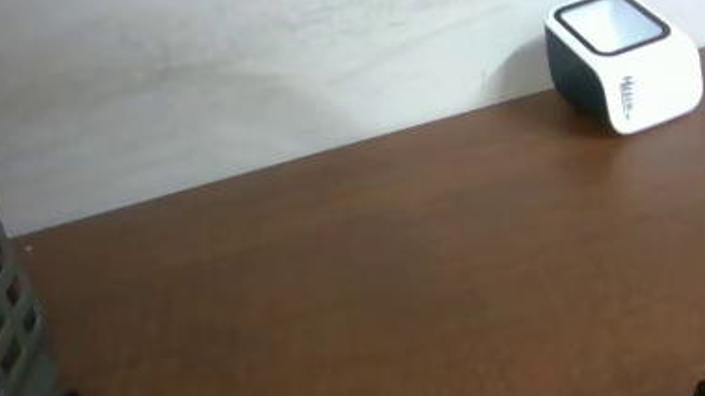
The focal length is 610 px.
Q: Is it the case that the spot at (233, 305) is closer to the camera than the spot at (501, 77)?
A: Yes
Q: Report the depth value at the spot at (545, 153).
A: Approximately 51.4 cm
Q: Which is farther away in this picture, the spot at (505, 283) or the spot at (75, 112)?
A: The spot at (75, 112)
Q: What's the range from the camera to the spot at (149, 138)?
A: Approximately 64.1 cm
